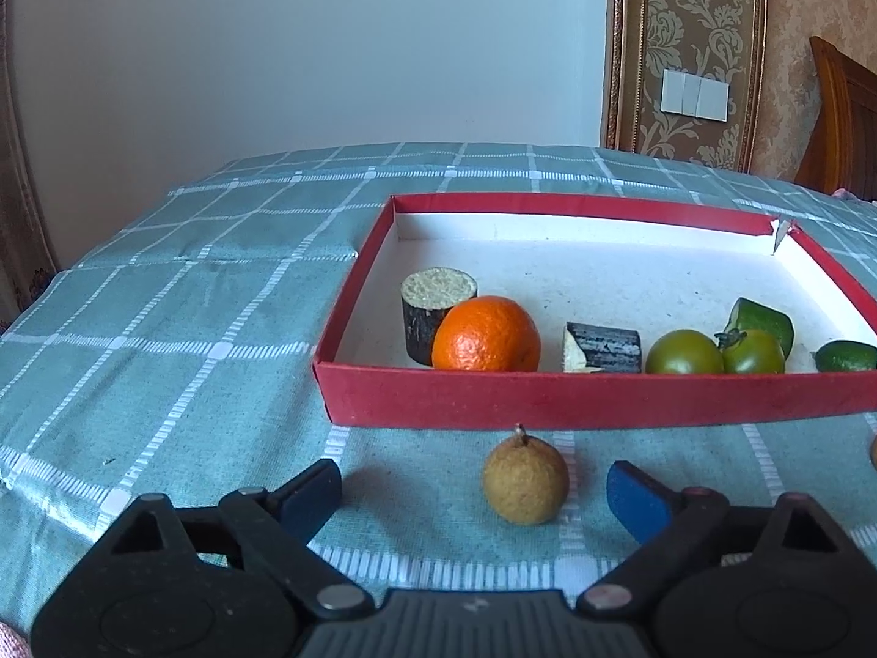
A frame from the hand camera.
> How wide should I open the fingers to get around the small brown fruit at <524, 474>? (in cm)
2.8 cm
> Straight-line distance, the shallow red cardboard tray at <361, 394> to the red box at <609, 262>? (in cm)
19.4 cm
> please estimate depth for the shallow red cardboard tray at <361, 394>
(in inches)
6.3 in
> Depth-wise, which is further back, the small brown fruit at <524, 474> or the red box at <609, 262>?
the red box
